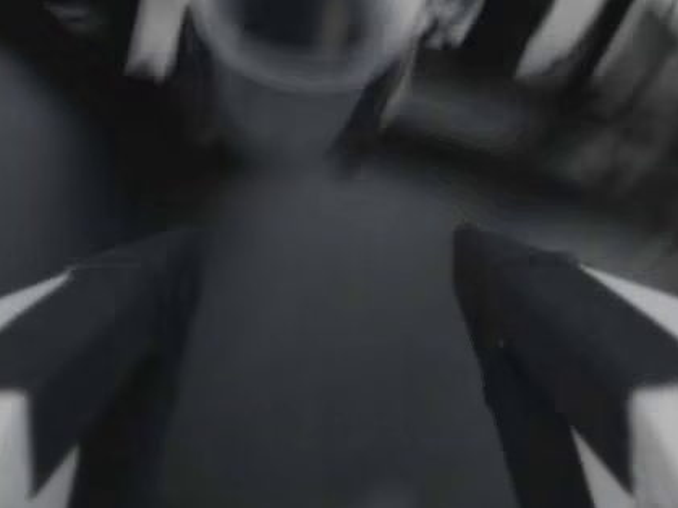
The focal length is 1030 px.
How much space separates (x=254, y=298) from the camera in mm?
456

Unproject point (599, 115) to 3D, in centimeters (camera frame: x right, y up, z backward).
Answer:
(18.8, 10.0, -73.9)

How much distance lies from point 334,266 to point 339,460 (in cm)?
12.3

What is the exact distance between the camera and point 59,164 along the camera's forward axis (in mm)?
493

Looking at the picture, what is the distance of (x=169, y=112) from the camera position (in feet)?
1.834

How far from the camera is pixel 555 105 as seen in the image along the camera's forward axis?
0.730 metres

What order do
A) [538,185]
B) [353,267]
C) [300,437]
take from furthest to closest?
[538,185]
[353,267]
[300,437]

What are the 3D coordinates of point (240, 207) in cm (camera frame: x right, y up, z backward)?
(-4.8, 2.3, -50.9)

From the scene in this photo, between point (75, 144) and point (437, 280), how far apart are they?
191mm

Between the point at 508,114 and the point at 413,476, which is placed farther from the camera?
the point at 508,114

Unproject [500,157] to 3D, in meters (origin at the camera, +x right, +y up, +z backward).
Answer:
(0.100, 0.060, -0.638)

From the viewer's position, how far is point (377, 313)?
1.554 ft

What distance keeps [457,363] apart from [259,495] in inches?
4.99

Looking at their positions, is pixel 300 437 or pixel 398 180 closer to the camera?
pixel 300 437

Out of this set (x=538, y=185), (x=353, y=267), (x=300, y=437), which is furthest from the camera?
(x=538, y=185)

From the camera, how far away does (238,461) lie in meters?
0.379

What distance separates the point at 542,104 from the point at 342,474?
1.348ft

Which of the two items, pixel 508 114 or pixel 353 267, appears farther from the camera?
pixel 508 114

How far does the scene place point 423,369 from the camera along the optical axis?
1.478ft

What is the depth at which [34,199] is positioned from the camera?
18.34 inches

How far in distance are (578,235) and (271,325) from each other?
0.223 meters

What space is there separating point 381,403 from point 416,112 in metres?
0.271

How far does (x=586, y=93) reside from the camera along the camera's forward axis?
767 millimetres
